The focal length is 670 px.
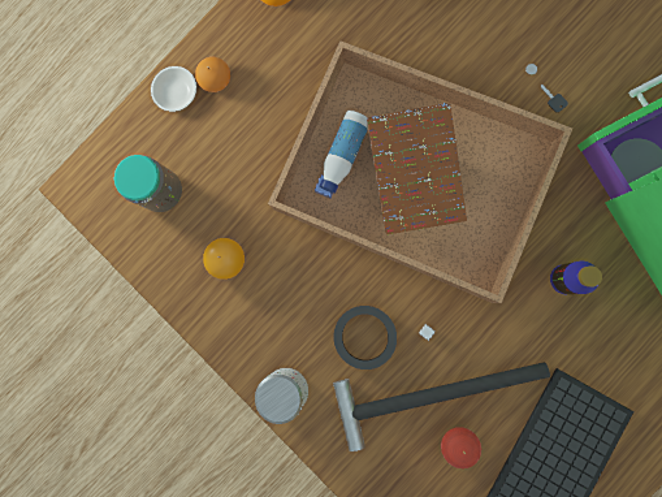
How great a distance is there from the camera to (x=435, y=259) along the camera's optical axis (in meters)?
1.147

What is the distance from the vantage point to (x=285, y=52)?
3.910 ft

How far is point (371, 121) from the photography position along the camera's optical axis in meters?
1.048

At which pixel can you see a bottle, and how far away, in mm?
(344, 150), 1104 mm

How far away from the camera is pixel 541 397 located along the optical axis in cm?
111.5

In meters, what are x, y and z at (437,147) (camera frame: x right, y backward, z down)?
(0.167, -1.060, -0.159)

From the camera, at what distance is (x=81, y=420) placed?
1.794 meters

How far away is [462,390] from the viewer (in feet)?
3.629

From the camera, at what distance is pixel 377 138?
1055 millimetres

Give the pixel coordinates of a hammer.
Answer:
[424,397]

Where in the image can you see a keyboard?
(541,489)

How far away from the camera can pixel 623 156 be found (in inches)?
44.69

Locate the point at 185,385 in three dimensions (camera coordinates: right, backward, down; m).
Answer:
(-0.388, -1.787, 0.364)
